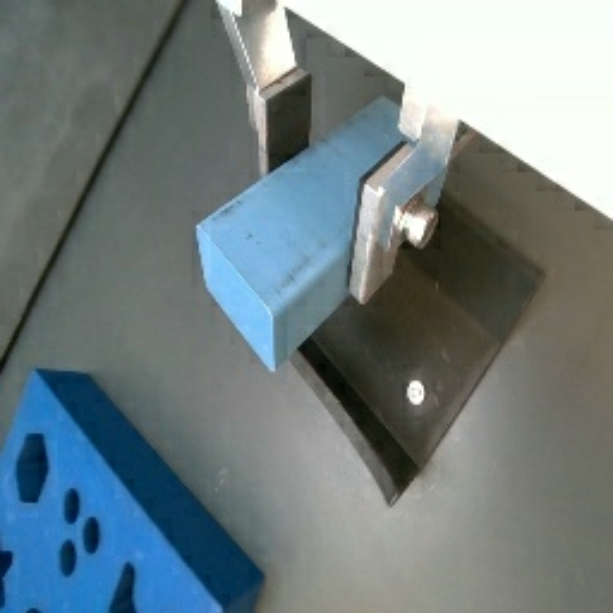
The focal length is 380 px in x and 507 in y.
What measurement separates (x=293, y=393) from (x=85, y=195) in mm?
293

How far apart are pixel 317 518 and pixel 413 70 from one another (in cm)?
22.0

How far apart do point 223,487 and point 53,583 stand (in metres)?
0.131

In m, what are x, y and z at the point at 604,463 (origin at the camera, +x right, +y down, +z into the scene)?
(0.155, 0.059, 0.188)

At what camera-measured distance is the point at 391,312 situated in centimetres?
23.7

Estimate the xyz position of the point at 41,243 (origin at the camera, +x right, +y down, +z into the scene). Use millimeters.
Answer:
(-270, -52, 390)

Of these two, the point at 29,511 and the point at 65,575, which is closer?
the point at 65,575

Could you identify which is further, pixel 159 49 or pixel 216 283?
pixel 159 49

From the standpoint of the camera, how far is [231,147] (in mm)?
320

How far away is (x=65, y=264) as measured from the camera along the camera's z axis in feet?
1.291

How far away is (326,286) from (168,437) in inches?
8.95

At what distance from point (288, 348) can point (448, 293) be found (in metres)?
0.136

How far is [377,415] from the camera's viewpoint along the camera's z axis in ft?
0.759

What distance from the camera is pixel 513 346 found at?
0.696ft

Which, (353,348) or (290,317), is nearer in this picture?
(290,317)

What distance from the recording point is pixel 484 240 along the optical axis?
0.630 ft

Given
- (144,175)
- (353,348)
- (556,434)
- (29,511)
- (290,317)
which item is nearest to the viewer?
(290,317)

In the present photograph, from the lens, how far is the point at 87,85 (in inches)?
14.27

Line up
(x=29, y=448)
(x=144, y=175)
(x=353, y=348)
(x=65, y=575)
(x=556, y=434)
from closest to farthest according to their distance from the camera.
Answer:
(x=556, y=434)
(x=353, y=348)
(x=65, y=575)
(x=29, y=448)
(x=144, y=175)

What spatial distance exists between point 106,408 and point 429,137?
0.316m

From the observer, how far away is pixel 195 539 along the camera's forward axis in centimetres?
24.8

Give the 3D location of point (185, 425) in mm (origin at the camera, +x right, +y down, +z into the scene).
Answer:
(-91, 70, 301)

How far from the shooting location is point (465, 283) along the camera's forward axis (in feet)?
0.693
